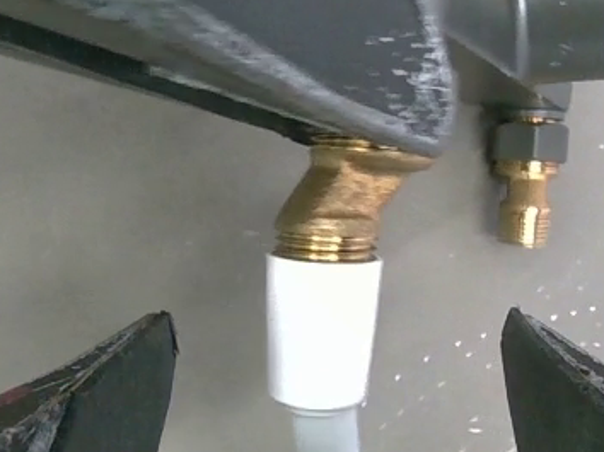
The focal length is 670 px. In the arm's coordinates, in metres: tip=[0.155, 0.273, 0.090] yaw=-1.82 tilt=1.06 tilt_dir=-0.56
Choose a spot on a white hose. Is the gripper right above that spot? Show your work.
White hose: pixel (328, 437)
Going straight down, the gripper lands at: (225, 321)
Offset right in the picture ~ -0.011 m (measured parallel to the ground, though from here the point appears right of the landing spot)
Offset up in the picture ~ -0.020 m
Picture right, in the arm's axes = (cos(yaw), sin(yaw)) = (cos(-1.82), sin(-1.82)) = (-0.247, -0.969)
Picture up, in the arm's axes = (-sin(yaw), cos(yaw)) = (0.969, -0.247)
Move = offset right * picture right + offset up * picture up = -0.011 * (-0.247, -0.969) + (-0.020) * (0.969, -0.247) = (-0.017, 0.016) m
Target = tip + move = (0.155, 0.273) + (-0.017, 0.016) = (0.138, 0.289) m
Distance to move = sqrt((-0.017)**2 + 0.016**2) = 0.023 m
Lined up (within 0.02 m)? 0.023 >= 0.02, so no
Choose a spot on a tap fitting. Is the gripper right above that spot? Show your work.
Tap fitting: pixel (328, 222)
Going straight down, the gripper lands at: (225, 321)
Offset right in the picture ~ -0.016 m (measured parallel to the ground, though from here the point appears right of the landing spot)
Offset up in the picture ~ 0.020 m
Picture right, in the arm's axes = (cos(yaw), sin(yaw)) = (cos(-1.82), sin(-1.82)) = (-0.247, -0.969)
Picture up, in the arm's axes = (-sin(yaw), cos(yaw)) = (0.969, -0.247)
Move = offset right * picture right + offset up * picture up = -0.016 * (-0.247, -0.969) + 0.020 * (0.969, -0.247) = (0.023, 0.011) m
Target = tip + move = (0.155, 0.273) + (0.023, 0.011) = (0.178, 0.284) m
Distance to move = sqrt(0.023**2 + 0.011**2) = 0.025 m
Lined up (within 0.02 m)? 0.025 >= 0.02, so no
